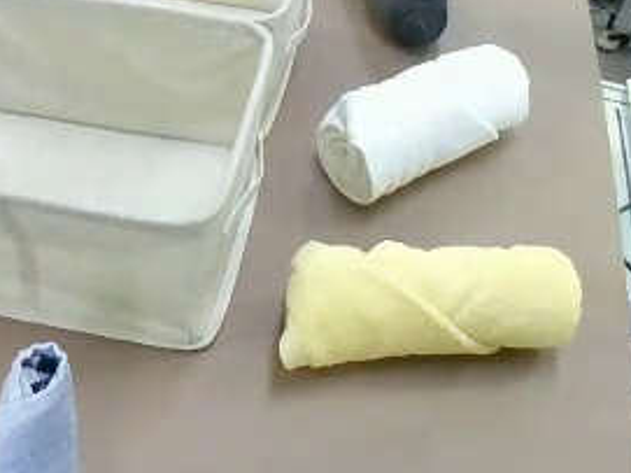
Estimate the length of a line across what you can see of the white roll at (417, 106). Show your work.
Physical span ≈ 8.7 cm
Endpoints: (401, 74), (446, 163)
Span in the image = √((446 - 401)² + (163 - 74)²) = 100 px
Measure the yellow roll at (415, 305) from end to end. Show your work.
Physical span ≈ 21.6 cm
Endpoints: (287, 305), (580, 305)
Span in the image = 580 - 287 = 293 px
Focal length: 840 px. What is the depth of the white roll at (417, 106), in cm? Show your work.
Depth = focal length · physical span / span in the image = 840 · 8.7 / 100 = 73.1 cm
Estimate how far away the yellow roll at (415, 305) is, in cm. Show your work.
Depth = focal length · physical span / span in the image = 840 · 21.6 / 293 = 61.9 cm
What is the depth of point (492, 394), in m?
0.626
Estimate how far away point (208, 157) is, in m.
0.711
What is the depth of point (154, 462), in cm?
55.2
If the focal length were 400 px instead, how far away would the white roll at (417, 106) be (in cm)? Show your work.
Depth = focal length · physical span / span in the image = 400 · 8.7 / 100 = 34.8 cm
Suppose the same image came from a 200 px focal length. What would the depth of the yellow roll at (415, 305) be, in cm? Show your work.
Depth = focal length · physical span / span in the image = 200 · 21.6 / 293 = 14.7 cm
